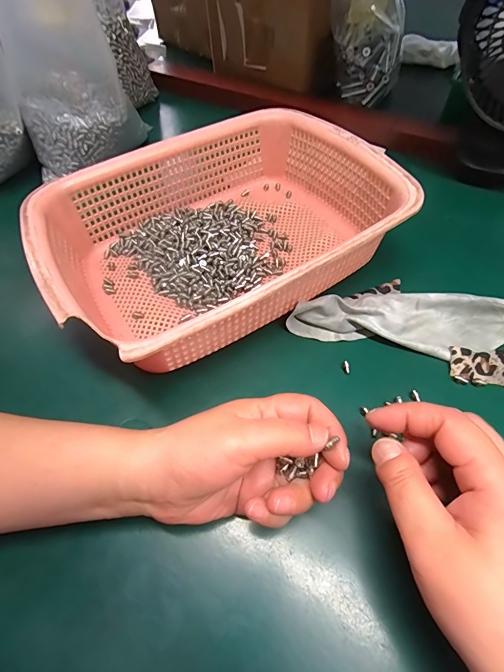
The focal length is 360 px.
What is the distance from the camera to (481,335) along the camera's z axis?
0.981 ft

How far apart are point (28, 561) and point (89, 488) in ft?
0.250

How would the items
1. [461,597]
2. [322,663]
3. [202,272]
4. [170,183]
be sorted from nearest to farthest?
[461,597] < [322,663] < [202,272] < [170,183]

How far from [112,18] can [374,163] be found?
38.8 cm

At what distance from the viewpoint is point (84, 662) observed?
0.624 feet

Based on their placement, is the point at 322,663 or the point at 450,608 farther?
the point at 322,663

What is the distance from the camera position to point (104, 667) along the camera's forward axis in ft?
0.620

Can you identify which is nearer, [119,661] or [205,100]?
[119,661]

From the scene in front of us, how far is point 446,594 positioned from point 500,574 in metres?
0.023

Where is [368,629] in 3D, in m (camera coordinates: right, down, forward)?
(0.064, 0.161, 0.197)

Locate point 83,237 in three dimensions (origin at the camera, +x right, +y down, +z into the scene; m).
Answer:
(-0.163, -0.095, 0.348)

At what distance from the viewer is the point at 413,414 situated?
19.2 cm

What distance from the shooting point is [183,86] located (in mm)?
604

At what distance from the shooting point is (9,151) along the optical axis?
1.318 ft

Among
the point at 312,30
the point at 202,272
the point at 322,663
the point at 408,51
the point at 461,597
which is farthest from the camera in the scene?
the point at 408,51

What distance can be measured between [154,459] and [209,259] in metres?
0.203

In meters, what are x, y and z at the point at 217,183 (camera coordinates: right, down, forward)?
(-0.038, -0.170, 0.401)

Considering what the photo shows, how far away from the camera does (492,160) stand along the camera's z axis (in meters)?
0.403

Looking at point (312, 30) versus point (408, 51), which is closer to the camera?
point (312, 30)

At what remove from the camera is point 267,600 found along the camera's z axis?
0.680ft

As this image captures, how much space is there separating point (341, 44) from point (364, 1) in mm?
47

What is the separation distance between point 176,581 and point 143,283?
23.4 cm

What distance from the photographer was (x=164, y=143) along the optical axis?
1.140ft
